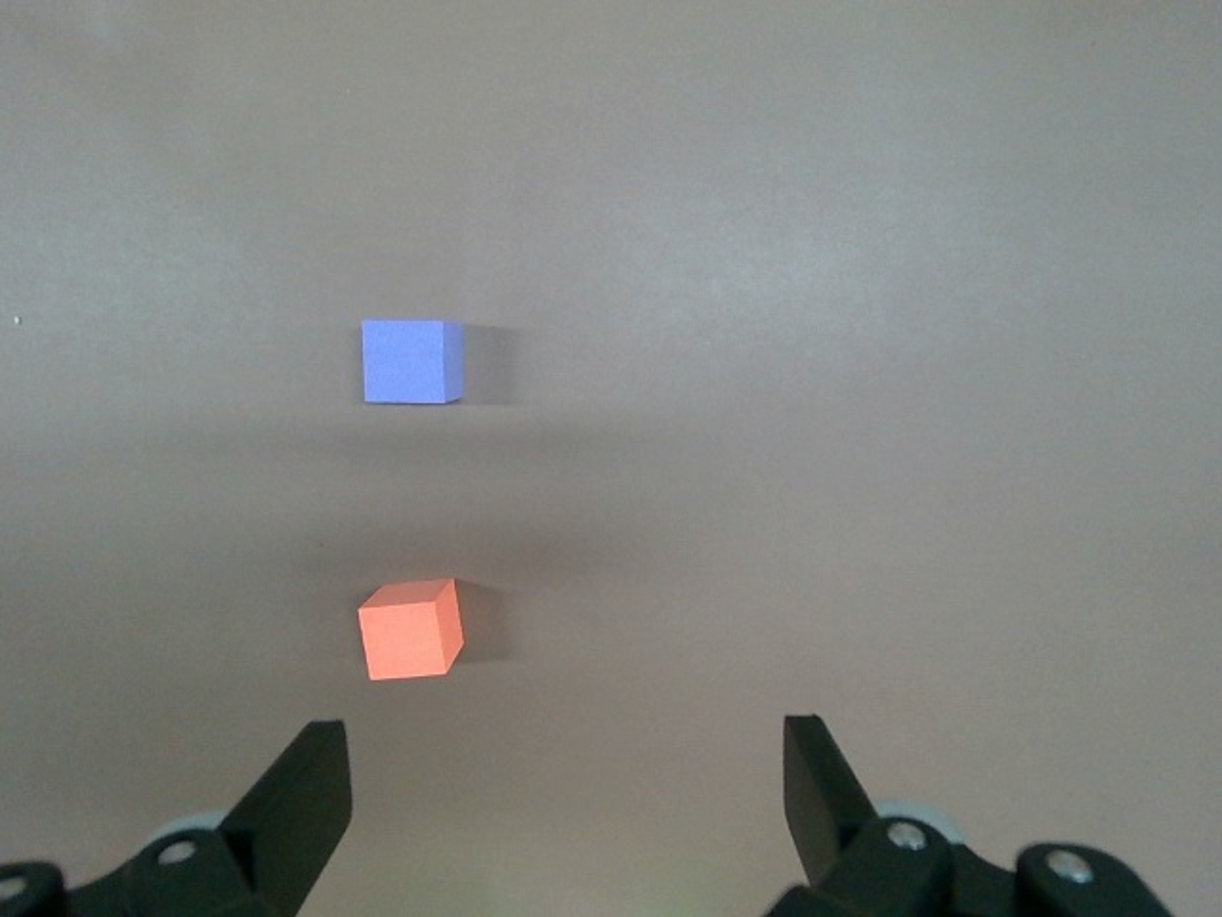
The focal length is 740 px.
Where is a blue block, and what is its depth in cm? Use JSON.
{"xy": [413, 358], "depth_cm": 53.5}
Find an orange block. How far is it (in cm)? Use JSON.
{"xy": [409, 619], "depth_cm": 57.5}
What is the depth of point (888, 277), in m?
0.573
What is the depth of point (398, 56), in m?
0.558
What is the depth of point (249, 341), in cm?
60.0
